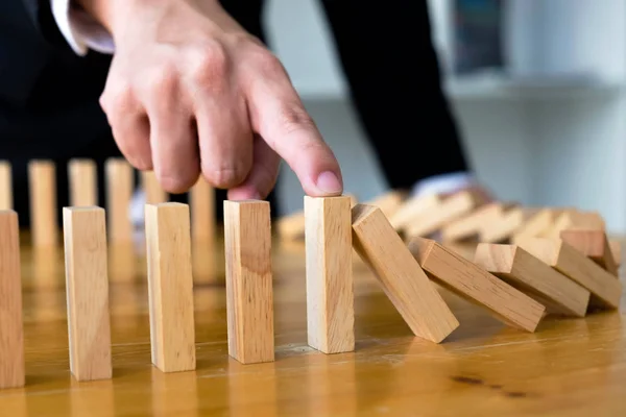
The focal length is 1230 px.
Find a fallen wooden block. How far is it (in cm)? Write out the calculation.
Position in the image: (401, 275)
Edges: (354, 207), (443, 338)
Span in the image = √((443 - 354)² + (338 - 207)²) = 158 px
Real span ≈ 7.4 cm
Depth = focal length · real span / span in the image = 1230 · 7.4 / 158 = 57.6 cm
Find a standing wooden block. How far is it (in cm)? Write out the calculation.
Position in the image: (88, 293)
Edges: (83, 207), (92, 378)
Span in the image = √((92 - 83)² + (378 - 207)²) = 171 px
Real span ≈ 7.3 cm
Depth = focal length · real span / span in the image = 1230 · 7.3 / 171 = 52.5 cm
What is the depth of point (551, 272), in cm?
61.2
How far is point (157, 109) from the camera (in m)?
0.647
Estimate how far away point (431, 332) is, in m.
0.571
